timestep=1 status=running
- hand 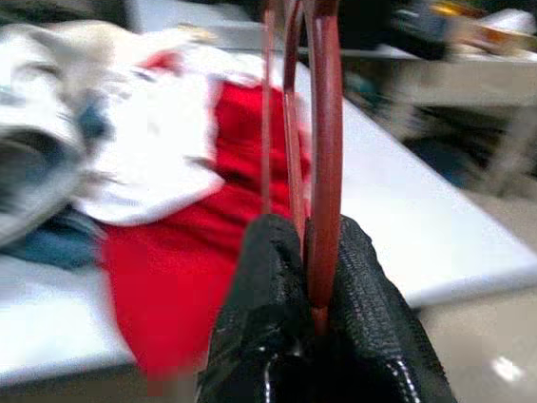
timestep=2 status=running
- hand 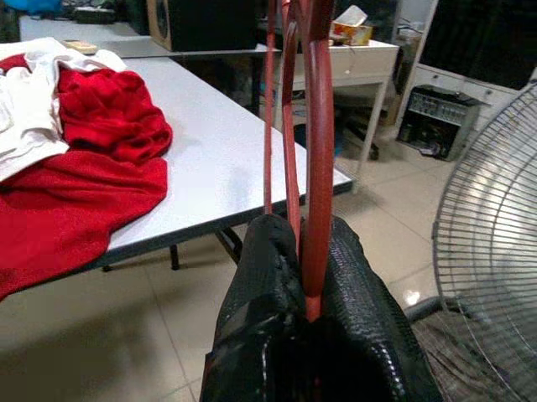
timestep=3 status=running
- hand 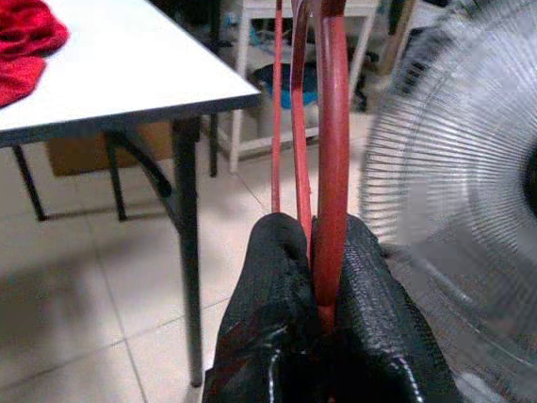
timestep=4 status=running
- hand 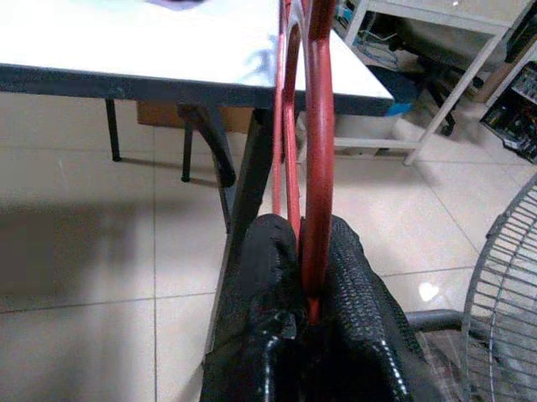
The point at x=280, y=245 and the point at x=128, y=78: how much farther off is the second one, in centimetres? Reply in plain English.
The additional distance from the camera to the point at x=128, y=78, beyond the point at x=280, y=245, is 13 centimetres.
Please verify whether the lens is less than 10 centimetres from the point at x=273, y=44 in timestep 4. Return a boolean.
false
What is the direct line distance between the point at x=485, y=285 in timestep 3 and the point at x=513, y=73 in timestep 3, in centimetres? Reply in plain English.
The actual distance between the point at x=485, y=285 in timestep 3 and the point at x=513, y=73 in timestep 3 is close to 19 centimetres.
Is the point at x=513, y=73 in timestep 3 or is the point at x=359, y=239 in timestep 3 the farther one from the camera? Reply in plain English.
As for the point at x=513, y=73 in timestep 3 and the point at x=359, y=239 in timestep 3, the farther away is the point at x=513, y=73 in timestep 3.
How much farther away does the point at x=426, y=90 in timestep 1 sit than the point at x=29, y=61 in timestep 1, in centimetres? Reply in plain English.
The camera's distance to the point at x=426, y=90 in timestep 1 is greater than its distance to the point at x=29, y=61 in timestep 1 by 77 centimetres.
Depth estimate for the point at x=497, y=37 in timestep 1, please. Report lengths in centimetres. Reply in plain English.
In camera coordinates, the point at x=497, y=37 in timestep 1 has a depth of 110 centimetres.
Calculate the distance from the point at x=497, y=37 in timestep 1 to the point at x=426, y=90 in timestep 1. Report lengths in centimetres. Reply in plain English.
The point at x=497, y=37 in timestep 1 and the point at x=426, y=90 in timestep 1 sit about 27 centimetres from each other.
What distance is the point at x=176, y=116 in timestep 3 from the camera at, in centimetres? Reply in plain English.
The point at x=176, y=116 in timestep 3 has a depth from the camera of 39 centimetres.
